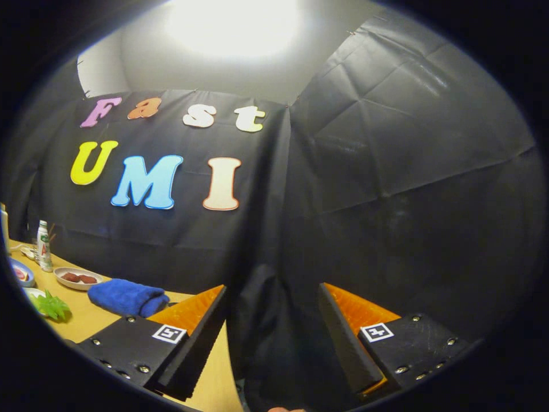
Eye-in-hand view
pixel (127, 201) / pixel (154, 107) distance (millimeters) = 506
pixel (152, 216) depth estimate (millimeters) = 556
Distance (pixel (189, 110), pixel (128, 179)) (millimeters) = 414
